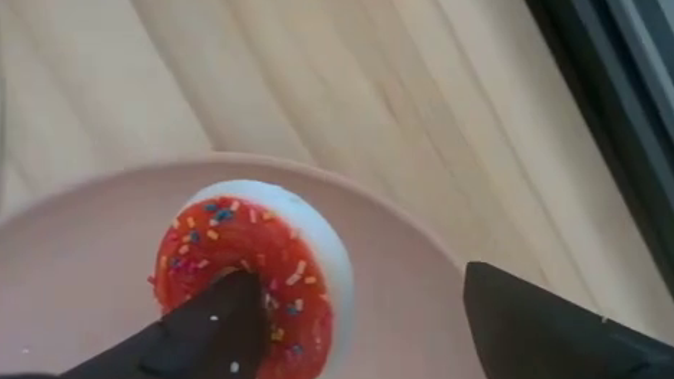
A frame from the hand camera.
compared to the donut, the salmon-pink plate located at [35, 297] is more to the left in this shot.
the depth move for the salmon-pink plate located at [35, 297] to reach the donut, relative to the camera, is closer
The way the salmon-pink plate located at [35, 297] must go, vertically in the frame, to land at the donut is up.
